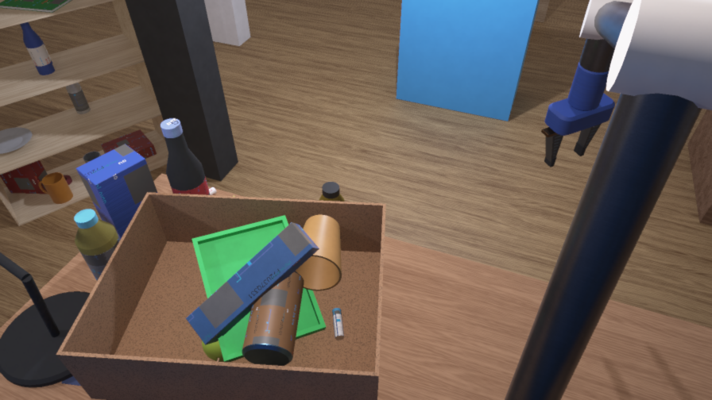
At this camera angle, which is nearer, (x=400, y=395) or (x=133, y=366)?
(x=133, y=366)

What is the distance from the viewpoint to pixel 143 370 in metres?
0.63

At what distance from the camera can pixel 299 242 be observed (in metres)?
0.66

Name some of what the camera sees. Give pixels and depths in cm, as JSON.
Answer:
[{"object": "battery", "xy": [338, 324], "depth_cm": 76.8}, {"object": "can", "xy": [274, 324], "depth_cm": 64.1}, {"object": "cup", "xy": [328, 249], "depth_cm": 71.0}, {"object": "box", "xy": [118, 185], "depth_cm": 81.1}]

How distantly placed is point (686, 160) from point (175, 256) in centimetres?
251.3

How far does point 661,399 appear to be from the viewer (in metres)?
0.70

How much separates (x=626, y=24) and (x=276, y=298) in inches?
19.98

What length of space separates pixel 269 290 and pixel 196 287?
224 mm

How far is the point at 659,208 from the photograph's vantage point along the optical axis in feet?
7.24

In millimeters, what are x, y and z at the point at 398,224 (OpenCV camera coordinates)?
(182, 104, 2142)

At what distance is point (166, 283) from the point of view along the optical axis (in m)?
0.84

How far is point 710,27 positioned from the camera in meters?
0.27

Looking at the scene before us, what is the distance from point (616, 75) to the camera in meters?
0.30

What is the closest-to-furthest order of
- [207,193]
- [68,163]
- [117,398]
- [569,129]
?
[117,398] → [569,129] → [207,193] → [68,163]

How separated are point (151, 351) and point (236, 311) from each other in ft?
0.63

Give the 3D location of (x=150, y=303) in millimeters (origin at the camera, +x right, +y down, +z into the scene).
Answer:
(-335, 169, 813)

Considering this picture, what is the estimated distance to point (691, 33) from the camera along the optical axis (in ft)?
0.90

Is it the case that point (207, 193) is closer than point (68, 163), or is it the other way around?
point (207, 193)
